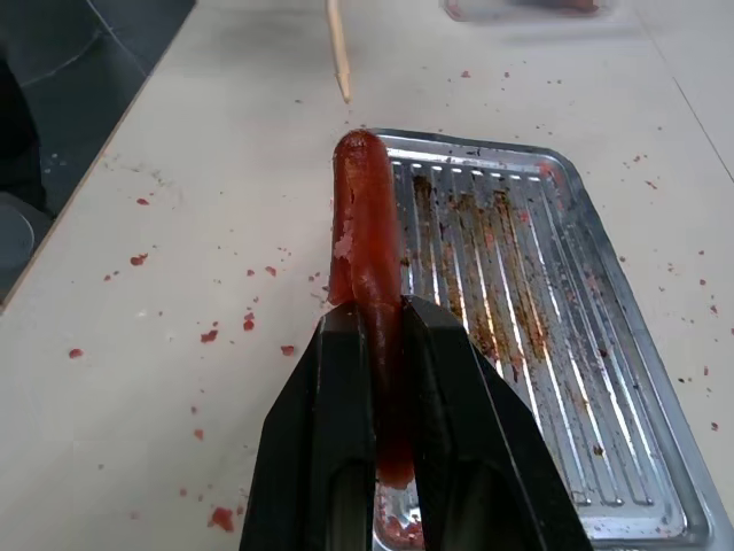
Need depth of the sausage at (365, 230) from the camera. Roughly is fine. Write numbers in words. four inches
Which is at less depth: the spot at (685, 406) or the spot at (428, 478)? the spot at (428, 478)
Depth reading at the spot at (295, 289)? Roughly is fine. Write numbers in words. eight inches
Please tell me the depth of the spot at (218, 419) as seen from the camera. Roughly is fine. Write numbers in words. seven inches
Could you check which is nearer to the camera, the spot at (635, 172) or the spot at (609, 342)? the spot at (609, 342)
